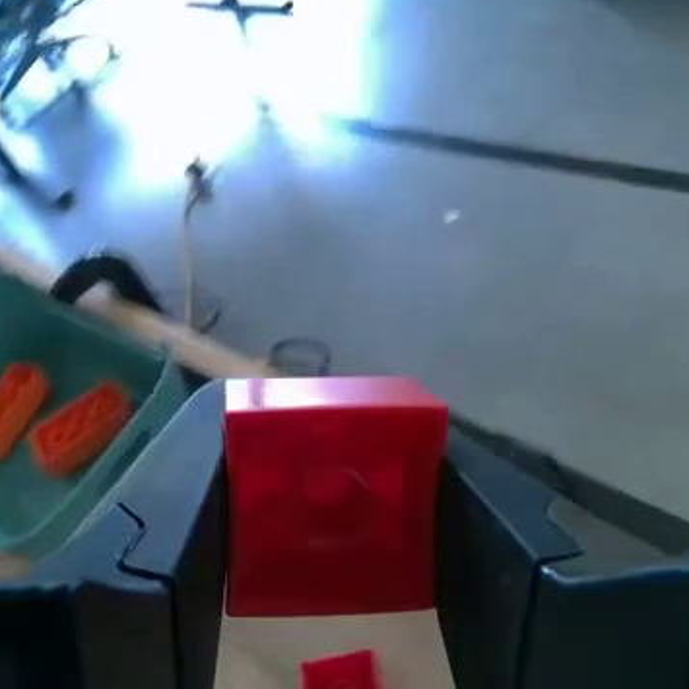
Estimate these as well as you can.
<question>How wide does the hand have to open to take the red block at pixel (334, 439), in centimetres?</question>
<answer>~2.8 centimetres</answer>
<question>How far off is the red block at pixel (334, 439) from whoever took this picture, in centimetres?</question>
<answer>~8.3 centimetres</answer>
